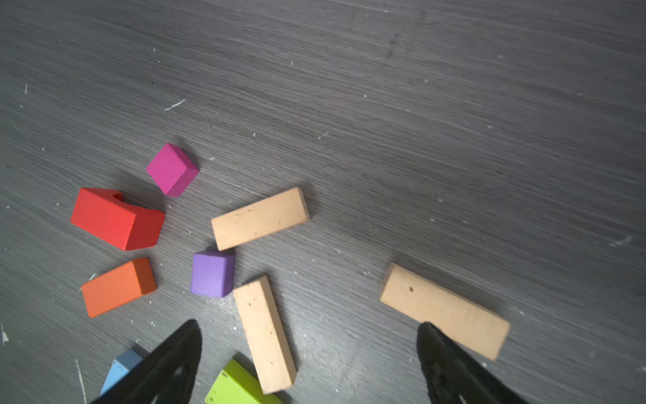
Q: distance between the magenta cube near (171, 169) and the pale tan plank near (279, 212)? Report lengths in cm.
9.9 cm
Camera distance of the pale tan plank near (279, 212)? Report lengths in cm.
17.0 cm
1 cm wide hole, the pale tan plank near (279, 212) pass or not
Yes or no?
No
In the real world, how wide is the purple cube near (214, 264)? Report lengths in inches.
1.2 in
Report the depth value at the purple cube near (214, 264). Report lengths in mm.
178 mm
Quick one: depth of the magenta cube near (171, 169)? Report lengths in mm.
187 mm
